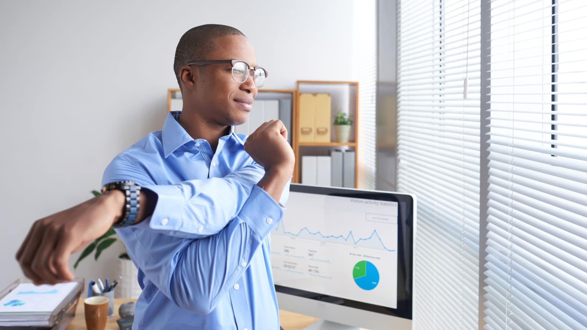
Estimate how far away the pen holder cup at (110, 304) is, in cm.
166.8
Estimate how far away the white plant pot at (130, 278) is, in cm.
307.6
